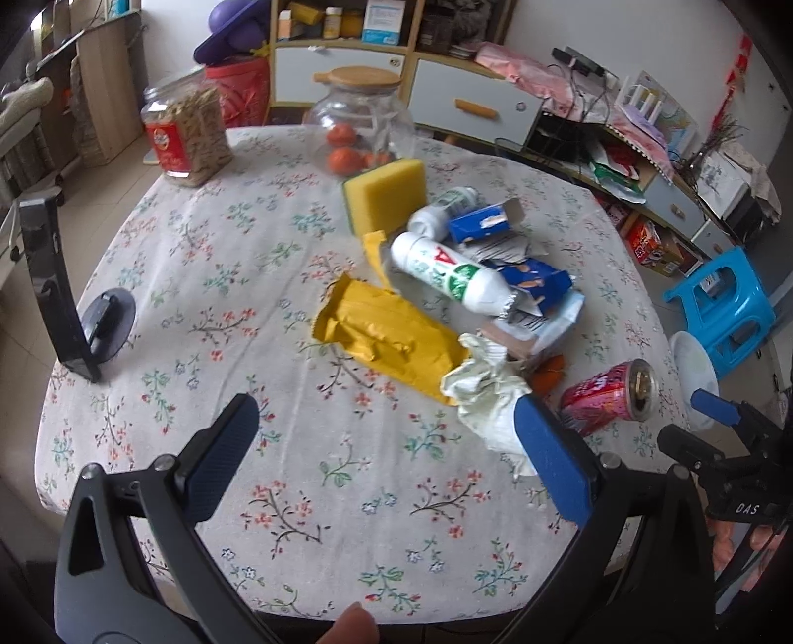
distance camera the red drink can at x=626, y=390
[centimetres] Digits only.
15.8
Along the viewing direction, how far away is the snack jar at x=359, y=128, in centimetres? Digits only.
28.0
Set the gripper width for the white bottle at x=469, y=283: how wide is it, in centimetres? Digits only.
3.3
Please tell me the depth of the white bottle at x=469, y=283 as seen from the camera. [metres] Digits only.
0.222
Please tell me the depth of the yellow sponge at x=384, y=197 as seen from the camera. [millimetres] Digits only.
258
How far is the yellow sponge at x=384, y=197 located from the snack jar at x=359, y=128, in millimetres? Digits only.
99
